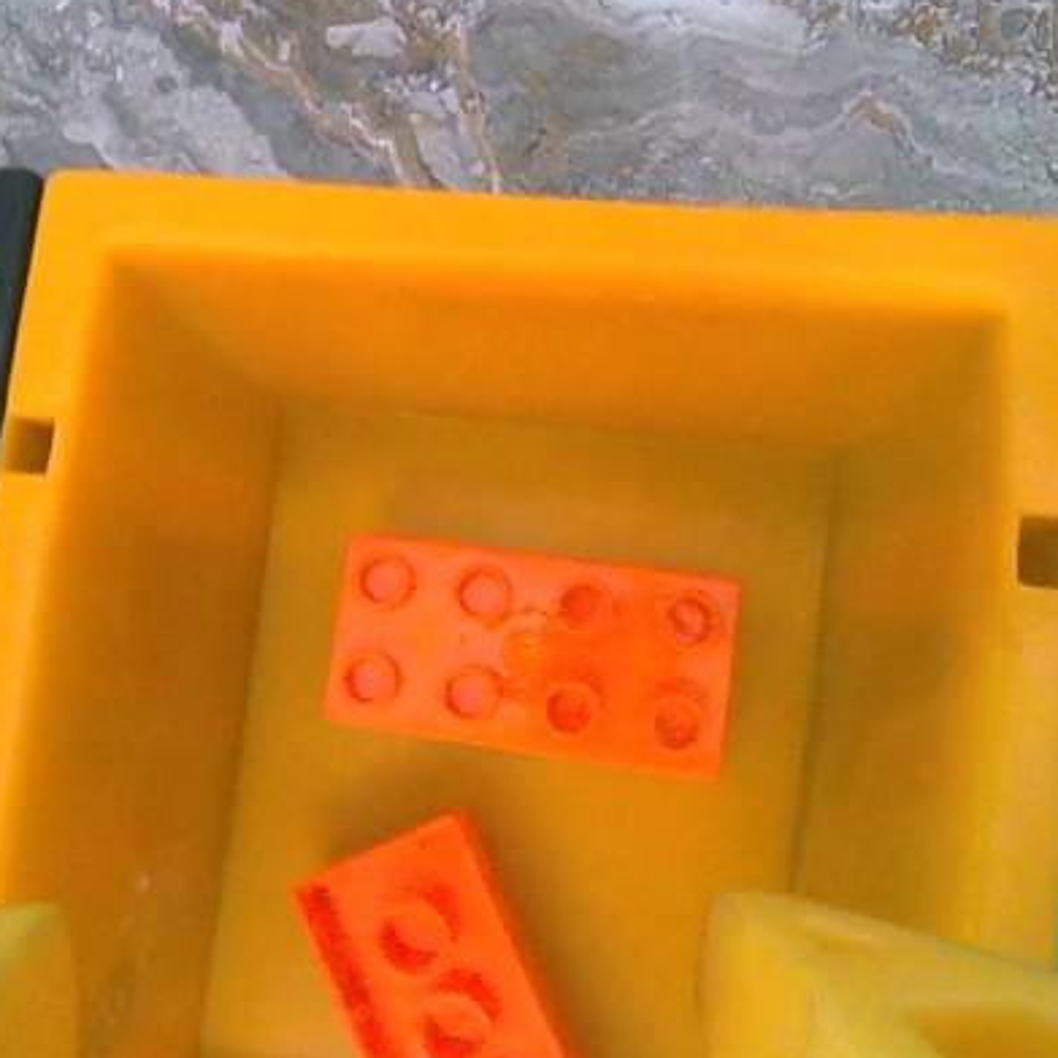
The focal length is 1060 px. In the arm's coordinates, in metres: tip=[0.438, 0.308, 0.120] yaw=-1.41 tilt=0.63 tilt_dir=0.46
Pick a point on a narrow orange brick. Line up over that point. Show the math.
Narrow orange brick: pixel (461, 1007)
Spot straight below the gripper: (493, 842)
Gap right in the image ≈ -0.005 m
Gap up in the image ≈ -0.025 m
Image right, in the arm's axes = (cos(yaw), sin(yaw)) = (cos(-1.41), sin(-1.41)) = (0.160, -0.987)
Image up, in the arm's axes = (-sin(yaw), cos(yaw)) = (0.987, 0.160)
Move = gap right × image right + gap up × image up = -0.005 × (0.160, -0.987) + (-0.025) × (0.987, 0.160) = (-0.025, 0.001) m
Goal = tip + move = (0.438, 0.308) + (-0.025, 0.001) = (0.413, 0.309) m
Distance to move = √((-0.025)² + 0.001²) = 0.025 m
Lined up to begin with (within 0.02 m)? 0.025 ≥ 0.02, so no
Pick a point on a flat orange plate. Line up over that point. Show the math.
Flat orange plate: pixel (531, 653)
Spot straight below the gripper: (493, 842)
Gap right in the image ≈ 0.008 m
Gap up in the image ≈ 0.029 m
Image right, in the arm's axes = (cos(yaw), sin(yaw)) = (cos(-1.41), sin(-1.41)) = (0.160, -0.987)
Image up, in the arm's axes = (-sin(yaw), cos(yaw)) = (0.987, 0.160)
Move = gap right × image right + gap up × image up = 0.008 × (0.160, -0.987) + 0.029 × (0.987, 0.160) = (0.030, -0.003) m
Goal = tip + move = (0.438, 0.308) + (0.030, -0.003) = (0.468, 0.305) m
Distance to move = √(0.030² + (-0.003)²) = 0.030 m
Lined up to begin with (within 0.02 m)? 0.030 ≥ 0.02, so no
